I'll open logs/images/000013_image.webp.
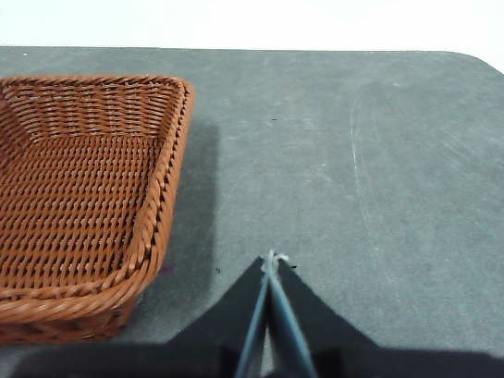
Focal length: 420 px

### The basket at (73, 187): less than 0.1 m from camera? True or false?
False.

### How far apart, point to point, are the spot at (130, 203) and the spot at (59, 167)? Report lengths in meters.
Approximately 0.091 m.

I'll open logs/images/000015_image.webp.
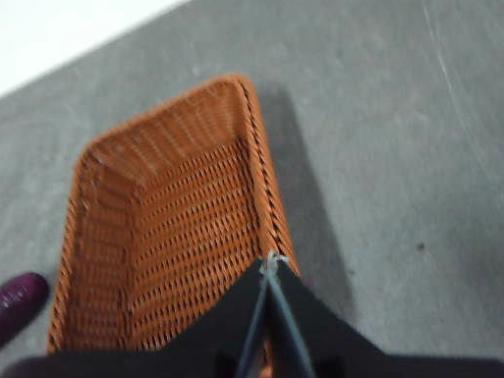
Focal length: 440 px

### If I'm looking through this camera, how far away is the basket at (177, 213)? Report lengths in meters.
Approximately 0.425 m.

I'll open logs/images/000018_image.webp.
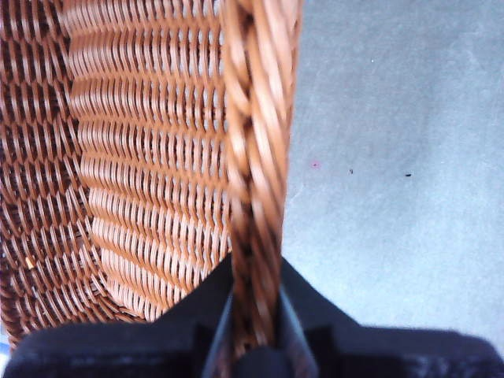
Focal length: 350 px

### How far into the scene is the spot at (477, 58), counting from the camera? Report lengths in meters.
Approximately 0.344 m.

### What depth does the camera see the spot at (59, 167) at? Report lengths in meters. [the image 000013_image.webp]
Approximately 0.384 m.

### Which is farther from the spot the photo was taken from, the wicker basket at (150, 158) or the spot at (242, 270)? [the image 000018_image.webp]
The wicker basket at (150, 158).

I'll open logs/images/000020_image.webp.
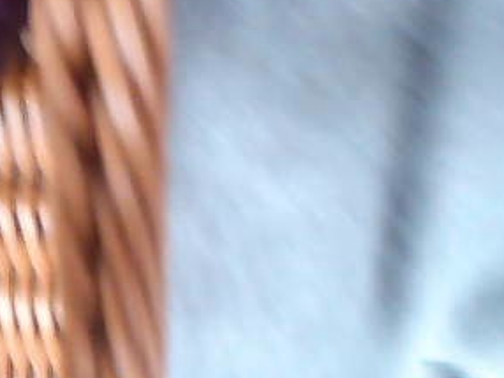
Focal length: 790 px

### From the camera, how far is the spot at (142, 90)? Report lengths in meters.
Approximately 0.114 m.

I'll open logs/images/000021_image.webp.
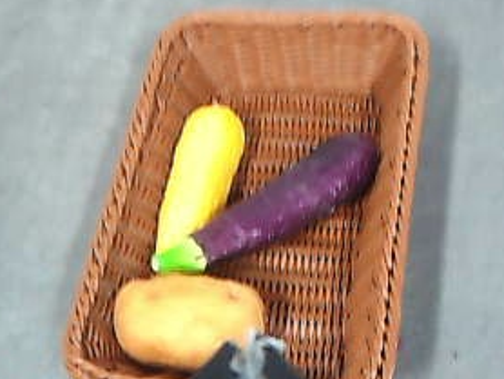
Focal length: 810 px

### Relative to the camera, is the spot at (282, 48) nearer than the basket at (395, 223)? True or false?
False.

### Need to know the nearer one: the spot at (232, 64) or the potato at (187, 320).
The potato at (187, 320).

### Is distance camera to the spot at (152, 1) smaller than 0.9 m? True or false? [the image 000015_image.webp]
True.

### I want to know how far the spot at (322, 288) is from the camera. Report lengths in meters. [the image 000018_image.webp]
Approximately 0.370 m.

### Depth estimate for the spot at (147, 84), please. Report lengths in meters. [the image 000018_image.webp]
Approximately 0.202 m.

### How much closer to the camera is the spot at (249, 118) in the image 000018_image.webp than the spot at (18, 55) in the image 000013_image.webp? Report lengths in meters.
0.595 m.

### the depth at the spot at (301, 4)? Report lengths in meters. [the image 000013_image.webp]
Approximately 0.683 m.

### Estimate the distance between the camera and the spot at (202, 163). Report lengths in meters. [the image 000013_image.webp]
Approximately 0.415 m.

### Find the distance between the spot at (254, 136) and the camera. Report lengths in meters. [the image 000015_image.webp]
Approximately 0.365 m.

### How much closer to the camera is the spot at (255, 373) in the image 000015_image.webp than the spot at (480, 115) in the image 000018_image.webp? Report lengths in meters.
0.241 m.

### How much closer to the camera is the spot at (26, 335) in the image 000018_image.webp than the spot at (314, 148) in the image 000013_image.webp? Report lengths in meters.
0.215 m.

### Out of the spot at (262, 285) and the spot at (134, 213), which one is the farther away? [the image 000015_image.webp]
The spot at (134, 213).

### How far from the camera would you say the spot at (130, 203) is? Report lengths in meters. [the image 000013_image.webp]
Approximately 0.341 m.

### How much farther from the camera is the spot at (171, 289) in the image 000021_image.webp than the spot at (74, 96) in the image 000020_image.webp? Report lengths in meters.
0.367 m.

